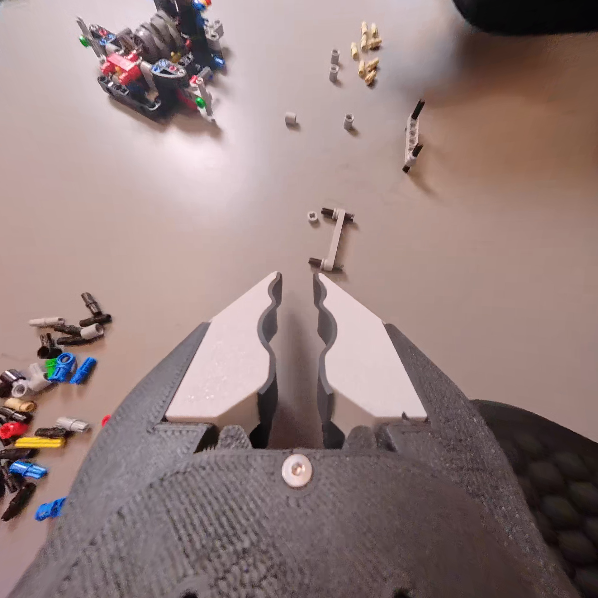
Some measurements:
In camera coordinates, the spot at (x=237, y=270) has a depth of seventeen centimetres.
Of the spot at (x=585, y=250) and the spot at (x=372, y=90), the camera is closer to the spot at (x=585, y=250).
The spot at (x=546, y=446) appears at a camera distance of thirteen centimetres.
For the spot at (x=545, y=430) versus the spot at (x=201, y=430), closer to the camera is the spot at (x=201, y=430).
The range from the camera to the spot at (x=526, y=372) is sixteen centimetres.
